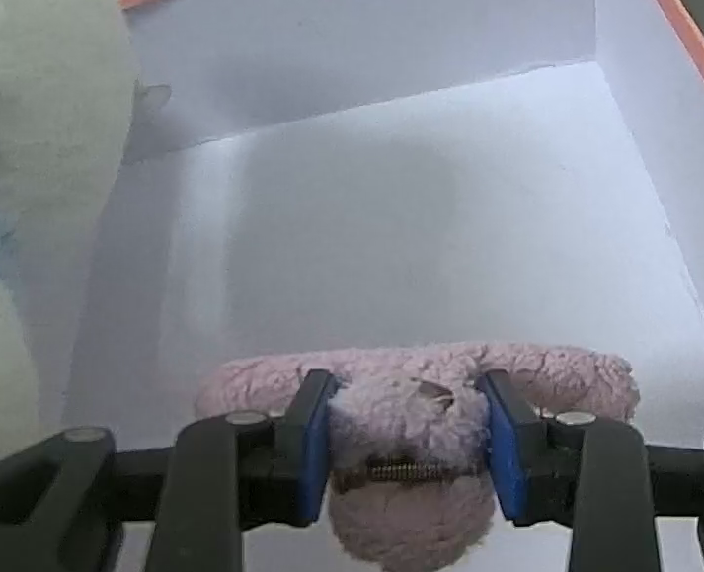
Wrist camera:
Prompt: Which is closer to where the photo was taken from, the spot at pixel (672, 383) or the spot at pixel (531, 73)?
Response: the spot at pixel (672, 383)

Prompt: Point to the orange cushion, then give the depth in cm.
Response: I don't see any orange cushion in this image.

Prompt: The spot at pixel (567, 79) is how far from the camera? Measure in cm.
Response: 34.7cm

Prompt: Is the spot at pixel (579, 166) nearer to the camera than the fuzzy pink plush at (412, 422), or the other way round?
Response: the fuzzy pink plush at (412, 422)

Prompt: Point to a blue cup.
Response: No blue cup in view, so I can't say.

